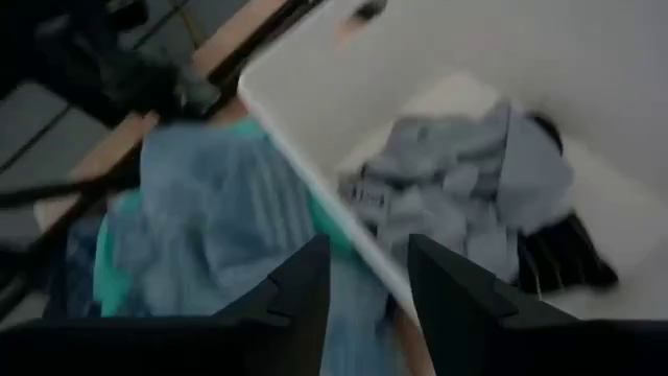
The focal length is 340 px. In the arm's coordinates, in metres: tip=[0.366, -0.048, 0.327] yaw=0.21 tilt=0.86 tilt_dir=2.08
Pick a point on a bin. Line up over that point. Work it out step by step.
Bin: at (444, 55)
Where the gripper would land: (438, 323)
Offset right in the picture ≈ 0.056 m
Offset up in the picture ≈ 0.342 m
Picture right, in the arm's axes = (cos(yaw), sin(yaw)) = (cos(0.21), sin(0.21)) = (0.978, 0.208)
Picture up, in the arm's axes = (-sin(yaw), cos(yaw)) = (-0.208, 0.978)
Move = offset right * picture right + offset up * picture up = 0.056 * (0.978, 0.208) + 0.342 * (-0.208, 0.978) = (-0.016, 0.346) m
Target = tip + move = (0.366, -0.048) + (-0.016, 0.346) = (0.350, 0.298) m
Distance to move = sqrt((-0.016)^2 + 0.346^2) = 0.346 m
Lined up before the move (within 0.02 m)? 0.346 >= 0.02, so no
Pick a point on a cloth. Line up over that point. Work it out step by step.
Cloth: at (464, 182)
Where the gripper would land: (438, 323)
Offset right in the picture ≈ 0.048 m
Offset up in the picture ≈ 0.127 m
Picture right, in the arm's axes = (cos(yaw), sin(yaw)) = (cos(0.21), sin(0.21)) = (0.978, 0.208)
Picture up, in the arm's axes = (-sin(yaw), cos(yaw)) = (-0.208, 0.978)
Move = offset right * picture right + offset up * picture up = 0.048 * (0.978, 0.208) + 0.127 * (-0.208, 0.978) = (0.021, 0.134) m
Target = tip + move = (0.366, -0.048) + (0.021, 0.134) = (0.387, 0.086) m
Distance to move = sqrt(0.021^2 + 0.134^2) = 0.136 m
Lined up before the move (within 0.02 m)? 0.136 >= 0.02, so no
